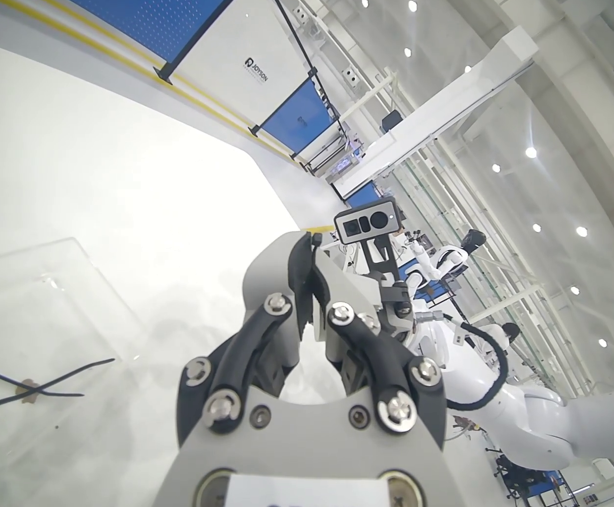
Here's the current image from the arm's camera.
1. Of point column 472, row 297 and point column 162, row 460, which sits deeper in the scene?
Point column 472, row 297.
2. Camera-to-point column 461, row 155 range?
About 5.04m.
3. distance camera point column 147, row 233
About 0.26m.
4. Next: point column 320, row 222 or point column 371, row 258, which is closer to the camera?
Point column 371, row 258.
